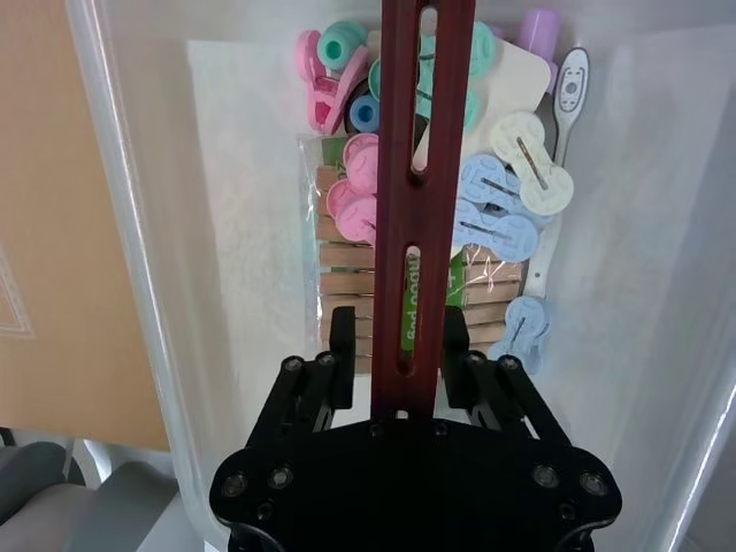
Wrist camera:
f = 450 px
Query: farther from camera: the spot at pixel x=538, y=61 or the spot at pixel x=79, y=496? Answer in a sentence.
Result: The spot at pixel x=79, y=496 is deeper.
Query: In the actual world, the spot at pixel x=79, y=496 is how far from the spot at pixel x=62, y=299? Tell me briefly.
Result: Best guess: 12.1 inches.
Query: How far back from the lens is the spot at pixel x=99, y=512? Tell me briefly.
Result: Maybe 19.7 inches.
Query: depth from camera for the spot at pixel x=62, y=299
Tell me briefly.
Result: Estimated at 16.8 inches.
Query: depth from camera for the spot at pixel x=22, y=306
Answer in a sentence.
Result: I'd say 17.3 inches.
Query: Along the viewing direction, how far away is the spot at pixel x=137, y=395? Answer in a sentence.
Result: It's roughly 18.3 inches from the lens.
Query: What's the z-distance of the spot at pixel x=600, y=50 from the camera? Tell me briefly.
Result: Looks like 8.7 inches.
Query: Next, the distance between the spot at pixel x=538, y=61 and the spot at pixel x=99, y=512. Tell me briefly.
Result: Just about 23.7 inches.
